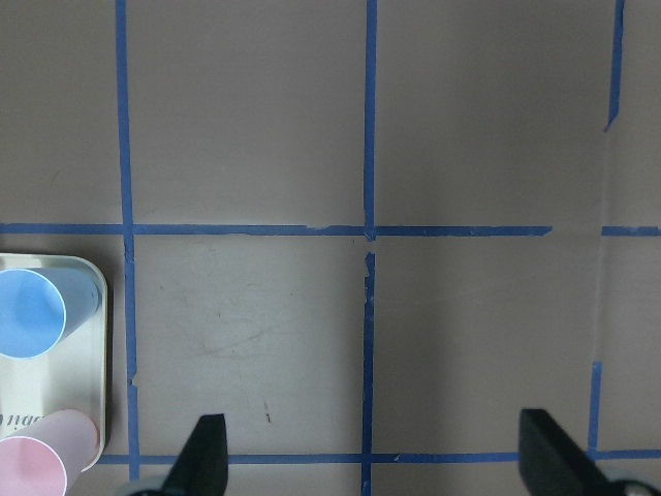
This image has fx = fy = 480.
### Along the viewing direction, how far away is point (380, 272), in centimeters? Roughly is fine. Return JSON.
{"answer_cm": 49}

### At what distance from the camera does point (533, 329) appear, in centimeters? Roughly is fine. Return JSON.
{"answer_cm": 50}

### What's the camera depth reading for point (358, 164), in centimeters? Roughly is fine. Return JSON.
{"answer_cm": 48}

### what depth is point (367, 275) at
[centimeters] Roughly is fine. Return JSON.
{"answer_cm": 49}

### Quick one: depth of point (105, 100), in centimeters? Roughly is fine. Return JSON.
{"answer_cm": 46}

### i need the depth for point (263, 94)
[centimeters] Roughly is fine. Return JSON.
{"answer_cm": 47}

### Depth estimate for point (139, 313), please. [centimeters] Roughly is fine. Return JSON.
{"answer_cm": 48}

